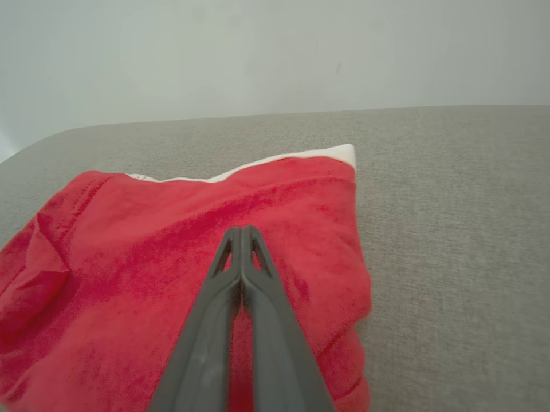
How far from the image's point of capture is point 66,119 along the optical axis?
73.3 centimetres

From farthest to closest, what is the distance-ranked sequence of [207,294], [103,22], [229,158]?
1. [103,22]
2. [229,158]
3. [207,294]

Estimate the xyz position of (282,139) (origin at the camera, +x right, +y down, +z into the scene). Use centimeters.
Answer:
(0.7, -6.9, 29.8)

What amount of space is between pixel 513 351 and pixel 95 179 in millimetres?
223

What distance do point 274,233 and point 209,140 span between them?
23.8 centimetres

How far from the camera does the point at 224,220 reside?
132 millimetres

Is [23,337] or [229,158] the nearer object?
[23,337]

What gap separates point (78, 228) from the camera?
136 millimetres

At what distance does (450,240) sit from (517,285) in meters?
0.036

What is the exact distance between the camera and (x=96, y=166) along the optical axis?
329mm

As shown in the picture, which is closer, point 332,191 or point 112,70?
point 332,191

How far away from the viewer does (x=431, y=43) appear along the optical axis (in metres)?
0.427

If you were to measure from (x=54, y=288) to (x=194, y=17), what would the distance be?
52.5 cm

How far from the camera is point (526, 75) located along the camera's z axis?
41.6 cm

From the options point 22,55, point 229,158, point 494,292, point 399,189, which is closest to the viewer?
point 494,292

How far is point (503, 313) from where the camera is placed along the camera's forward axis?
0.125 meters

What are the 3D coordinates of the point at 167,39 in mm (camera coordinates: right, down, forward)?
(-202, -313, 530)

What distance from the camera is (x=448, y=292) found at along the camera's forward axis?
0.446 feet

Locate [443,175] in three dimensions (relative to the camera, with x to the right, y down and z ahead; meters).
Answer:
(0.115, -0.021, 0.203)

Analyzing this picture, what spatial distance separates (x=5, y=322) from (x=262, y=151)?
0.232 meters

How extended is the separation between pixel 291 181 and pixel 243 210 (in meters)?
0.028

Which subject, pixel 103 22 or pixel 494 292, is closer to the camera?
pixel 494 292

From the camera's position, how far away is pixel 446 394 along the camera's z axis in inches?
4.16
